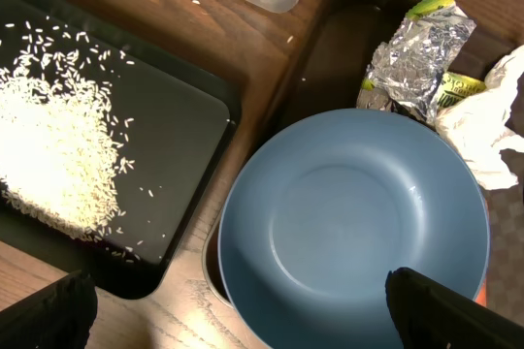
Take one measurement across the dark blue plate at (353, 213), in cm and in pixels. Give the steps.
Actual span ≈ 19.8 cm
Opposite edges: (219, 228), (489, 228)
Apparent span = 489 - 219 = 270 px
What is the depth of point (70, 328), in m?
0.083
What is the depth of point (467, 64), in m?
0.271
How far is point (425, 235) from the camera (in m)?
0.270
